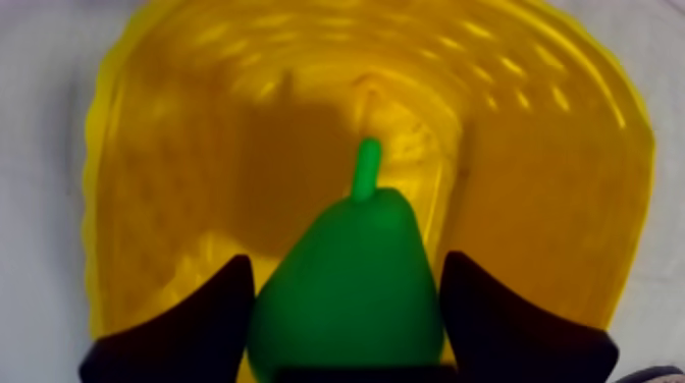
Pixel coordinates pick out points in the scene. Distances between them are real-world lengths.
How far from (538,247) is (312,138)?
12.3cm

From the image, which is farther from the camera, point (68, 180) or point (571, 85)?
point (68, 180)

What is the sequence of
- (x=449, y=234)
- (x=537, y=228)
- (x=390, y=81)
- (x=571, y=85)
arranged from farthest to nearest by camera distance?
(x=449, y=234), (x=390, y=81), (x=537, y=228), (x=571, y=85)

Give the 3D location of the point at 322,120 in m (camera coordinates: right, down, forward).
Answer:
(-0.009, -0.037, 0.194)

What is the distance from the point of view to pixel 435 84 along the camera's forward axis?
0.612ft

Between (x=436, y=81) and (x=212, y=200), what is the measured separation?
0.123 m

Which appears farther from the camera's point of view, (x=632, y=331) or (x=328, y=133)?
(x=632, y=331)

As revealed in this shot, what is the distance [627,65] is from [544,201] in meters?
0.149

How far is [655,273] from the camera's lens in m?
0.248

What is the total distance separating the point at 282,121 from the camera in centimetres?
19.1

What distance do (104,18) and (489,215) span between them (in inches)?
9.52

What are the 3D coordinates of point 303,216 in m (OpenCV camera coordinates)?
(-0.020, 0.011, 0.204)

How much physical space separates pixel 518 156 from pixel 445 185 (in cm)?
4.4

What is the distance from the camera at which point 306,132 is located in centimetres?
19.5

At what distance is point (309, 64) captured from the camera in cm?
17.9

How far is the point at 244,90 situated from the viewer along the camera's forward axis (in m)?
0.175

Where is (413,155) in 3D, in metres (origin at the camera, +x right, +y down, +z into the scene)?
(0.037, -0.021, 0.203)

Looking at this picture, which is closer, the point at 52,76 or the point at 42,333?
the point at 52,76

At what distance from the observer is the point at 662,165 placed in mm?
229

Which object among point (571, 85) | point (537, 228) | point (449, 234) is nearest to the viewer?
point (571, 85)

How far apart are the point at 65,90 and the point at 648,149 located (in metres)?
0.295

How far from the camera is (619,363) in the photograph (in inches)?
10.41

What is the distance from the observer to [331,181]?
7.93 inches
